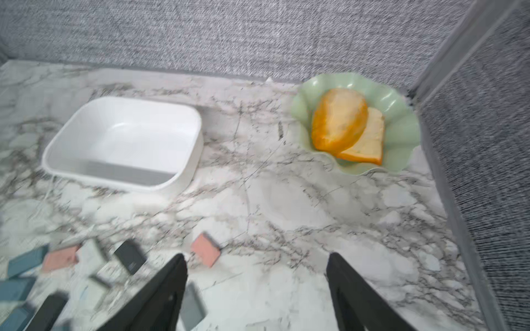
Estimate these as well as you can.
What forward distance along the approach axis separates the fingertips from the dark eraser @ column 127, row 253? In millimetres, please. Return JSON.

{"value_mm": 131}

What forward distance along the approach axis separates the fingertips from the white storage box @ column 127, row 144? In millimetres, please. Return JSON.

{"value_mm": 303}

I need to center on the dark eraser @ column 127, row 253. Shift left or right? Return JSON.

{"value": "left"}

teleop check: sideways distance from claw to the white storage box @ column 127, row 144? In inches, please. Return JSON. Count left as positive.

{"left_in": 11.0}

